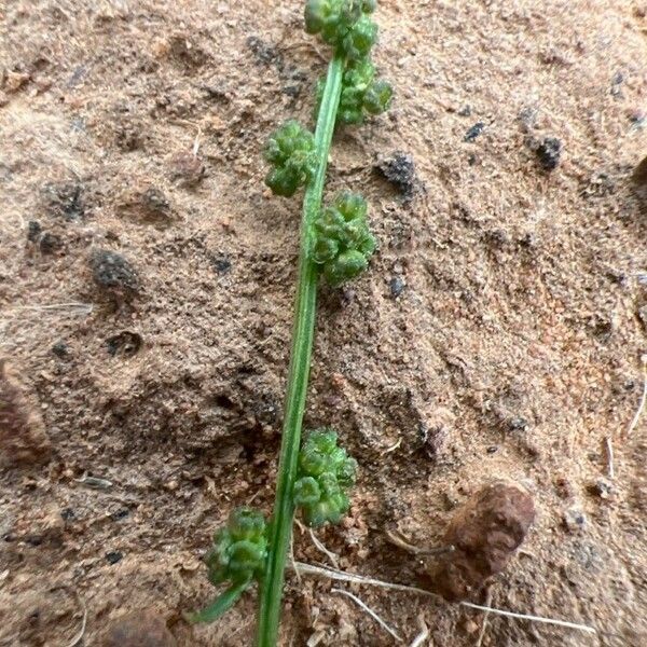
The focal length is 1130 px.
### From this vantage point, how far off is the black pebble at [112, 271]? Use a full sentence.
The picture puts the black pebble at [112, 271] at a depth of 59 mm.

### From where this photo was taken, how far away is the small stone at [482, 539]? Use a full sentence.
The z-distance from the camera to the small stone at [482, 539] is 55 mm.

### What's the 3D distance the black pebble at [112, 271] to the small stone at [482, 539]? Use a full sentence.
Between the black pebble at [112, 271] and the small stone at [482, 539], the distance is 23 mm.

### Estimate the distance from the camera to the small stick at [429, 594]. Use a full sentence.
In camera coordinates, the small stick at [429, 594] has a depth of 57 mm.

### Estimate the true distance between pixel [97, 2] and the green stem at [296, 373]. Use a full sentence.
Pixel [97, 2] and the green stem at [296, 373] are 25 mm apart.

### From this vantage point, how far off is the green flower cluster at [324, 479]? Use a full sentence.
The green flower cluster at [324, 479] is at a depth of 55 mm.

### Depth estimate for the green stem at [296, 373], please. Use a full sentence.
The z-distance from the camera to the green stem at [296, 373] is 57 mm.

